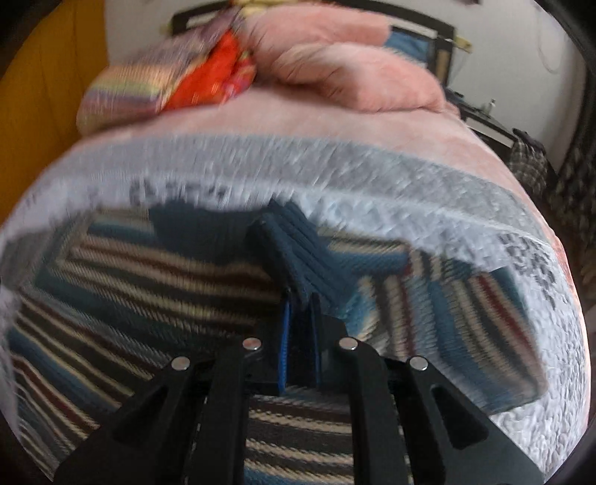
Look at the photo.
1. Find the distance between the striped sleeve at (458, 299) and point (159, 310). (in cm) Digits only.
25.5
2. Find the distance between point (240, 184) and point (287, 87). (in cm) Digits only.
59.0
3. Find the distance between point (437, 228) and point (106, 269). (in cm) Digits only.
39.9
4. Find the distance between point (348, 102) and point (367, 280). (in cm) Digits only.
53.4
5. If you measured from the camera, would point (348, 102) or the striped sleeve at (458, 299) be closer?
striped sleeve at (458, 299)
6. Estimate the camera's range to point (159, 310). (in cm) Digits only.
15.8
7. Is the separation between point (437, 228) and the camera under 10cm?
No.
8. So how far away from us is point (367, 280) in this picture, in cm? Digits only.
17.5
